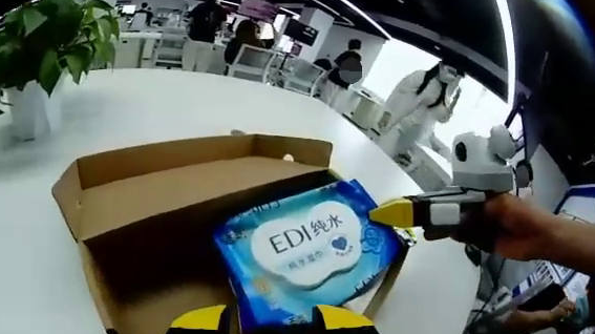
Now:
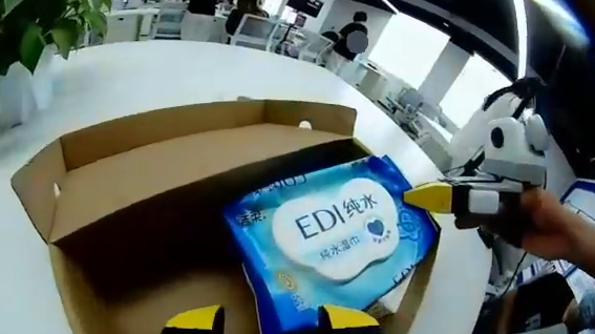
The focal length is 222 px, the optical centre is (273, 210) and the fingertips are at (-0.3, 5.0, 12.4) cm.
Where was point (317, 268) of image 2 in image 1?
[287, 277]
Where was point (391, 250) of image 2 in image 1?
[353, 262]
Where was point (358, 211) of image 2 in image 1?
[324, 230]
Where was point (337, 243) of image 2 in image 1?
[304, 256]
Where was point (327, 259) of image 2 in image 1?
[295, 270]
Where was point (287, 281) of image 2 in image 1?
[262, 286]
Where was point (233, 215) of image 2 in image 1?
[219, 235]
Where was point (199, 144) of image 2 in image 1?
[197, 174]
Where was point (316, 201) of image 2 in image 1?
[287, 222]
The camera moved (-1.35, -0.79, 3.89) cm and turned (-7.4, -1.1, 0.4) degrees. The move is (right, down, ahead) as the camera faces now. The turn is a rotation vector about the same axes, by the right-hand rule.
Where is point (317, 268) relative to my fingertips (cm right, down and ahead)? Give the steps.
Same point in image 1: (287, 277)
Lens distortion: small
Corrected for the turn = (287, 277) rotated by (7.4, 1.1, -0.4) degrees = (291, 247)
Parallax in x = 291 - 317 = -26 px
Pixels from centre = 291 - 273 = 18 px
Depth = (focal length * move right - pixels from centre * move ahead) / parallax = (222 * (-1.35) - 18 * 3.89) / (-26) = (-299.7 - 70.02) / (-26) = -369.72 / (-26) = 14.2 cm
Right of the camera ~ 2.9 cm
Down from the camera ~ 3.9 cm
Offset = (right, down, depth) - fingertips = (2.9, 3.9, 14.2) - (-0.3, 5.0, 12.4) = (3.2, -1.1, 1.8) cm
Between the fingers? no
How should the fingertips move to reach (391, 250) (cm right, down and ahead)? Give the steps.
Same point in image 1: (353, 262)
Lens distortion: too large to triangulate
Estimated depth ~ 15.4 cm
Right of the camera ~ 9.2 cm
Down from the camera ~ 3.1 cm
Offset = (right, down, depth) - fingertips = (9.2, 3.1, 15.4) - (-0.3, 5.0, 12.4) = (9.5, -1.9, 3.0) cm
Between the fingers? no
